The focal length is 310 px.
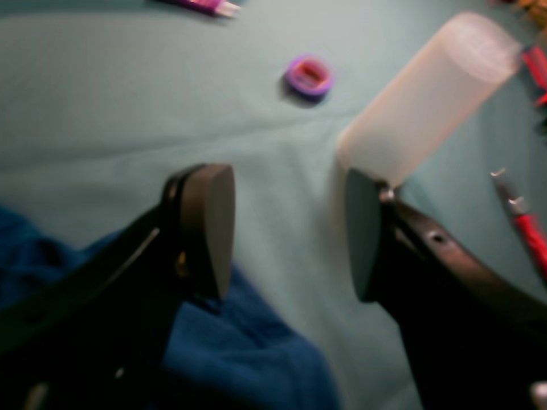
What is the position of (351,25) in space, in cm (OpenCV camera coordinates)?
(10.8, -24.9, 42.6)

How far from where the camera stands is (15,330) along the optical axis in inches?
2.03

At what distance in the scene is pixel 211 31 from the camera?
12.85 inches

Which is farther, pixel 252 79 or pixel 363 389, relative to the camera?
pixel 252 79

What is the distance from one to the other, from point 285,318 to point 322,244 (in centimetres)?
6.8

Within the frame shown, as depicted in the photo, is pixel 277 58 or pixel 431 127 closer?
pixel 431 127

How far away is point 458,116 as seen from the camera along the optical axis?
0.789 ft

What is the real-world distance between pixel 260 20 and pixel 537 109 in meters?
0.483

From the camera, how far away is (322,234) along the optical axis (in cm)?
26.0

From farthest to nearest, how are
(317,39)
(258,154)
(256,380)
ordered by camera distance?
1. (317,39)
2. (258,154)
3. (256,380)

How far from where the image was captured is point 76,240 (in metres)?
0.200

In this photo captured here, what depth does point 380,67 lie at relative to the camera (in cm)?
40.2

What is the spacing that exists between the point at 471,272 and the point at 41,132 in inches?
10.52

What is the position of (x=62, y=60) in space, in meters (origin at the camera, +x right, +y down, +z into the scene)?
(-0.168, -0.116, 0.255)

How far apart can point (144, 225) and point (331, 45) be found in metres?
0.383

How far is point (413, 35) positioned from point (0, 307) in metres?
0.569

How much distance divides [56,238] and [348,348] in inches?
8.11

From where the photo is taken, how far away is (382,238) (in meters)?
0.082

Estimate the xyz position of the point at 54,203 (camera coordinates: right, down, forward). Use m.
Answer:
(-0.140, -0.001, 0.206)

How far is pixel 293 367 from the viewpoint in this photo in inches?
8.02

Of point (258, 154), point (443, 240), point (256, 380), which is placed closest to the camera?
point (443, 240)

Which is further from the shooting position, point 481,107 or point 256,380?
point 481,107

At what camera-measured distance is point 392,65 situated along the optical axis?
1.355ft
